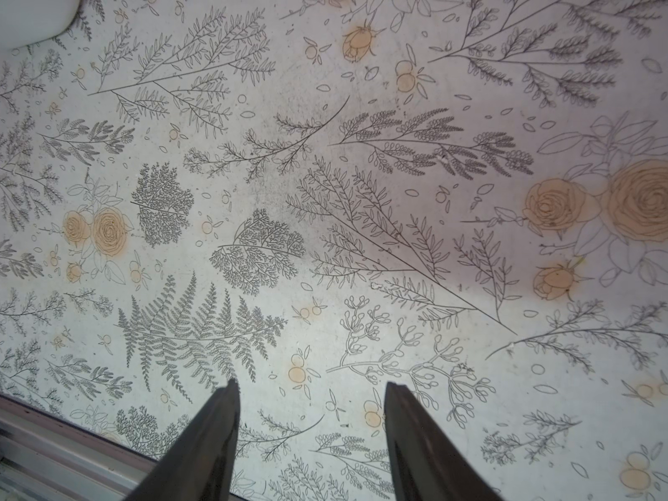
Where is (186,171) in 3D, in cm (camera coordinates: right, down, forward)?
(-11.5, -5.8, 20.8)

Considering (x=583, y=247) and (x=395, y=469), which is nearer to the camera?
(x=395, y=469)

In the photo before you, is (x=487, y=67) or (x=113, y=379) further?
(x=113, y=379)

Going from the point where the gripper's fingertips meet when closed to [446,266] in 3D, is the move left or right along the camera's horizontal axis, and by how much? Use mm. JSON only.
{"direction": "right", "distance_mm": 77}

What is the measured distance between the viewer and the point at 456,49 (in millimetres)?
168

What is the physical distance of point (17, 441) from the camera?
0.893ft

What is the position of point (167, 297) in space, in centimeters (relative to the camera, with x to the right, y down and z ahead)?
(-13.9, 3.6, 22.1)

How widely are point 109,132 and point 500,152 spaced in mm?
291

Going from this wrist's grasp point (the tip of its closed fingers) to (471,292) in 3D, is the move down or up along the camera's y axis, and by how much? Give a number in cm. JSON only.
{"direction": "up", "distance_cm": 2.6}

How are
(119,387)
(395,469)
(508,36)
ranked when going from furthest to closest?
1. (119,387)
2. (508,36)
3. (395,469)

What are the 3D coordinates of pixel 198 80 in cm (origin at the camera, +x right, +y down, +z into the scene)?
(-10.2, -11.9, 19.9)

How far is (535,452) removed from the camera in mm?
180

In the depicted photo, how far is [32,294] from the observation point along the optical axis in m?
0.253

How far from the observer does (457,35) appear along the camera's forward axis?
16.7 cm

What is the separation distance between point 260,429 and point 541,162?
0.818 ft

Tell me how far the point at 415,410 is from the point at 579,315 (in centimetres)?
14.2

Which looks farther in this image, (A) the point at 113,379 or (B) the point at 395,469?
(A) the point at 113,379

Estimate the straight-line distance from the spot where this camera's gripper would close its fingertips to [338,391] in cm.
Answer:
11.4

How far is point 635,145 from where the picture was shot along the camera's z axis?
158 millimetres

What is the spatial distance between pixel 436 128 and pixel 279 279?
0.448ft

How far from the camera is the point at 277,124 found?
191mm

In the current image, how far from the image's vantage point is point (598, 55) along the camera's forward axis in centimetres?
15.7

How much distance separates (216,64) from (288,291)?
163 mm

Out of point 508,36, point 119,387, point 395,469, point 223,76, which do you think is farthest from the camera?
point 119,387

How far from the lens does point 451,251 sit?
17.8 cm

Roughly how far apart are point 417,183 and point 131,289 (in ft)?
0.795

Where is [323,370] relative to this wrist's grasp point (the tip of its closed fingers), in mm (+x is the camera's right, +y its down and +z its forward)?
(0, 30, 105)
